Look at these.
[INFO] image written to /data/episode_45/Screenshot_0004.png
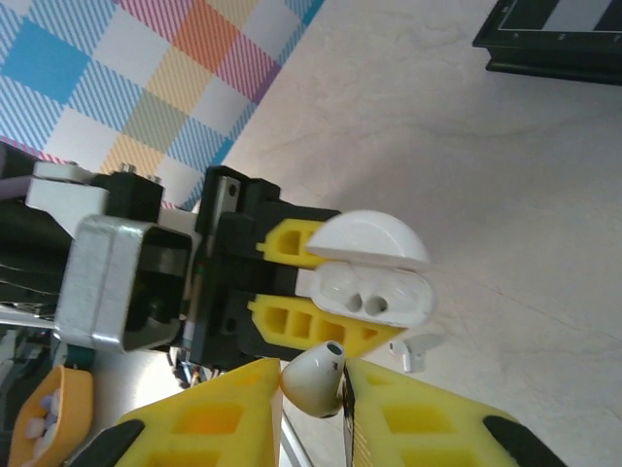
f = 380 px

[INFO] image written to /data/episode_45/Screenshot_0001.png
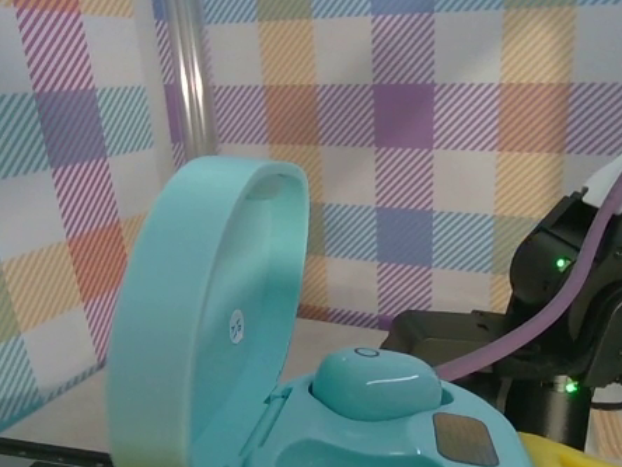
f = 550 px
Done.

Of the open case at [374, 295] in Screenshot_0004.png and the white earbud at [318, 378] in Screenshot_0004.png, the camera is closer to the white earbud.
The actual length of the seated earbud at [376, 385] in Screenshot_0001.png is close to twenty millimetres.
